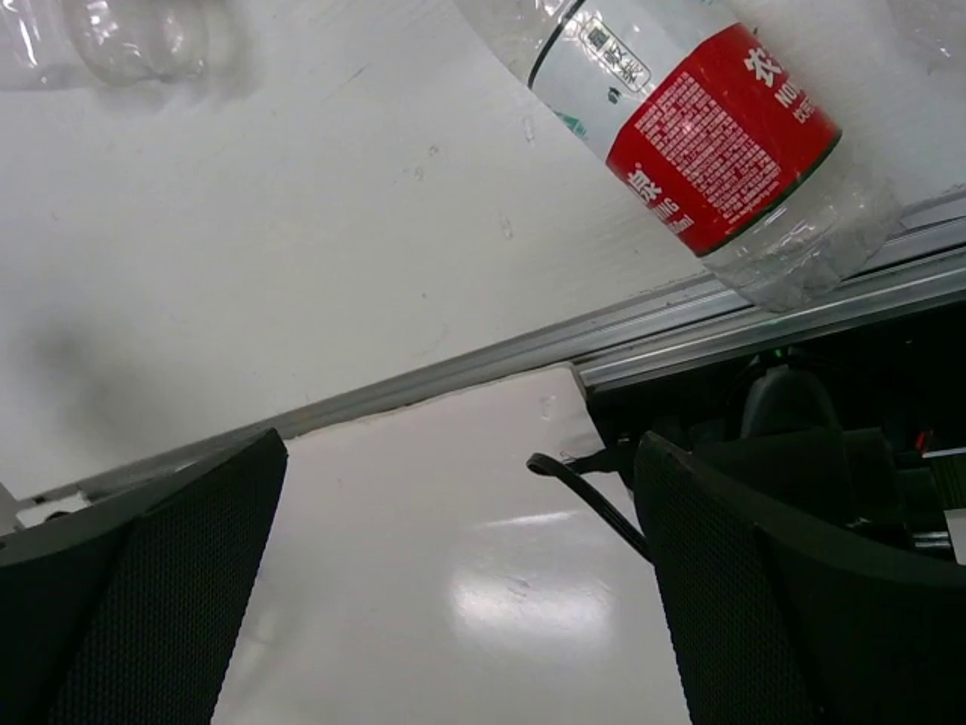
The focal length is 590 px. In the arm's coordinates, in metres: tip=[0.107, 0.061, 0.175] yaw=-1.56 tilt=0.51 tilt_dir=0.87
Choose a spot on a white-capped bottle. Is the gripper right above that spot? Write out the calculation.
White-capped bottle: pixel (666, 86)
Spot straight below the gripper: (612, 233)
Offset right in the image ~ 0.024 m
Offset up in the image ~ 0.071 m
Image right, in the arm's axes = (cos(yaw), sin(yaw)) = (cos(-1.56), sin(-1.56)) = (0.011, -1.000)
Image up, in the arm's axes = (-sin(yaw), cos(yaw)) = (1.000, 0.011)
Move = offset right * image right + offset up * image up = 0.024 * (0.011, -1.000) + 0.071 * (1.000, 0.011) = (0.071, -0.023) m
Goal = tip + move = (0.107, 0.061) + (0.071, -0.023) = (0.178, 0.038) m
Length of the move = sqrt(0.071**2 + (-0.023)**2) = 0.075 m
Lined up (within 0.02 m)? 0.075 >= 0.02, so no
